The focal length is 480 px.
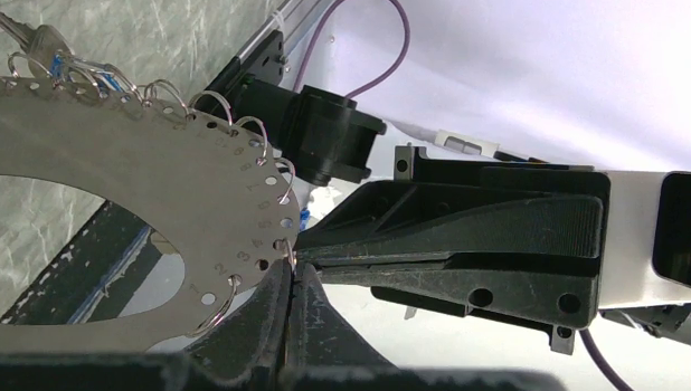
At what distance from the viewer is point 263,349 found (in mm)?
80

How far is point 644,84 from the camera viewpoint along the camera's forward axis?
66.2cm

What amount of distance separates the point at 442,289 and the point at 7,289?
0.914ft

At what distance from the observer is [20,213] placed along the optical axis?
11.25 inches

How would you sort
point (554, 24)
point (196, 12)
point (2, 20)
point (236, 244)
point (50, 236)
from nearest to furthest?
1. point (236, 244)
2. point (2, 20)
3. point (50, 236)
4. point (196, 12)
5. point (554, 24)

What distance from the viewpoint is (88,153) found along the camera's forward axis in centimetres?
16.6

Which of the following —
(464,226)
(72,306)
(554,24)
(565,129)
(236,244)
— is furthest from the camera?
(565,129)

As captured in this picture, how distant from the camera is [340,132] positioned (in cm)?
45.6

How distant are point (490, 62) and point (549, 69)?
0.08 meters

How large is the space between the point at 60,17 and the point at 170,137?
0.16 meters

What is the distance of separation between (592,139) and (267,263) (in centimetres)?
71.2

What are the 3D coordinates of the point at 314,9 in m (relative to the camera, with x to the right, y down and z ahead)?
(-0.042, -0.245, 0.645)

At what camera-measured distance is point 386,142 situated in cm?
50.3

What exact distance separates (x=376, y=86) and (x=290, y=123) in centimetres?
35.7

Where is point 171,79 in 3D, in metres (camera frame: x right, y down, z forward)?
(-0.143, -0.095, 0.393)

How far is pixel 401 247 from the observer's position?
182 millimetres

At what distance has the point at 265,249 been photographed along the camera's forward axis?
0.16m

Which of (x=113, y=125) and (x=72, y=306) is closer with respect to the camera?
(x=113, y=125)

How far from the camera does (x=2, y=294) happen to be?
0.960 feet

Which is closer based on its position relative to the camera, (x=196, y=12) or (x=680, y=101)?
(x=196, y=12)

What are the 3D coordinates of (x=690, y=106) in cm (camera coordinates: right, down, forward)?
(45.7, -11.7, 66.9)

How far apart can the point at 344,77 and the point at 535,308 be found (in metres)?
0.67

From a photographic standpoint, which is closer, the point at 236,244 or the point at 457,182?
the point at 236,244
